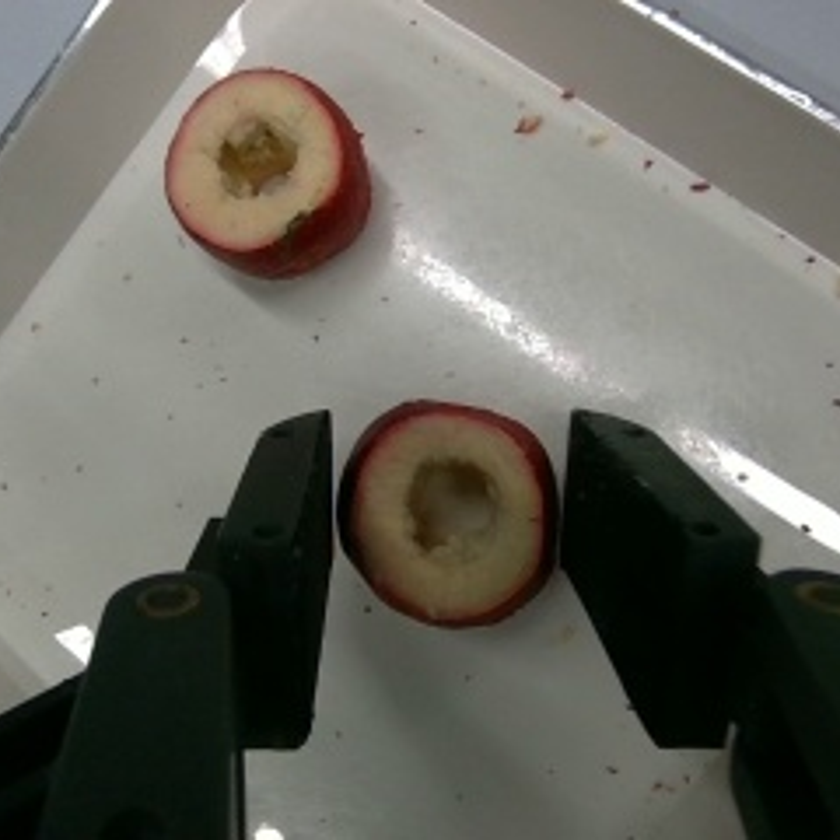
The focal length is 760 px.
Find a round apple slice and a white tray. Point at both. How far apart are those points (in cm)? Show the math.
Round apple slice: pixel (264, 166), depth ~ 11.5 cm
White tray: pixel (680, 264), depth ~ 11.3 cm
Difference in the image plane ~ 6.4 cm
Depth difference = 11.5 - 11.3 = 0.2 cm
Total distance = sqrt(difference in the image plane**2 + depth difference**2) = sqrt(6.4**2 + 0.2**2) = 6.4 cm
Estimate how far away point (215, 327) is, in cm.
12.8
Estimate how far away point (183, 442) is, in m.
0.13
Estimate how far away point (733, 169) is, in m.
0.11
